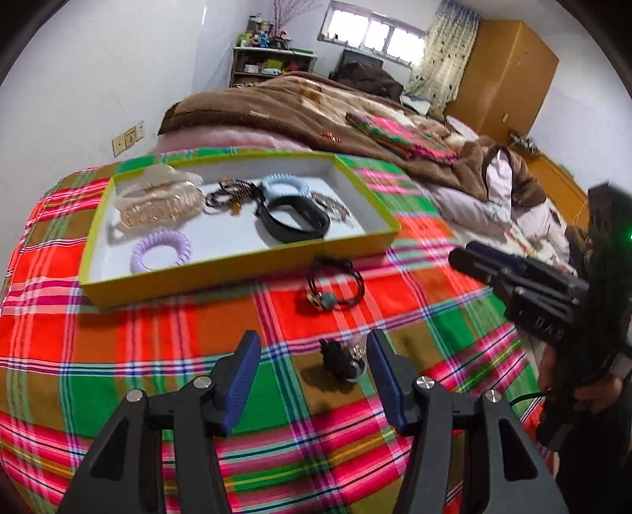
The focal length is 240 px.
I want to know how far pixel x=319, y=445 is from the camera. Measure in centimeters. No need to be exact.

around 12 centimeters

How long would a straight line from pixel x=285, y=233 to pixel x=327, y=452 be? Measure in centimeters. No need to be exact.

around 17 centimeters

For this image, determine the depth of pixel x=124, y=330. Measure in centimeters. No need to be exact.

around 13 centimeters

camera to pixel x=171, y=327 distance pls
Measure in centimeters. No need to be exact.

around 15 centimeters

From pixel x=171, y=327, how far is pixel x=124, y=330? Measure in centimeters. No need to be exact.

around 4 centimeters

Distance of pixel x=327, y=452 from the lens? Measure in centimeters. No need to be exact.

around 12 centimeters

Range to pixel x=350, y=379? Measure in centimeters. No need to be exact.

around 15 centimeters

